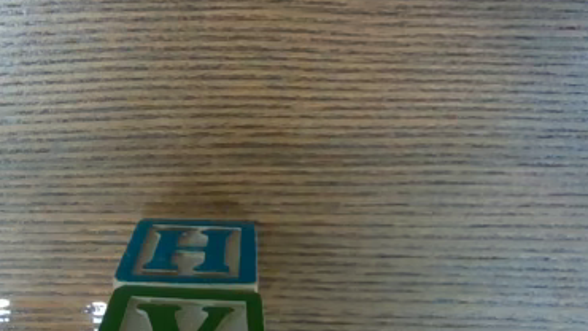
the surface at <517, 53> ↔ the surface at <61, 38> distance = 104 mm.
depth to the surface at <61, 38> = 112 mm.
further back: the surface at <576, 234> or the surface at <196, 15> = The surface at <576, 234>.
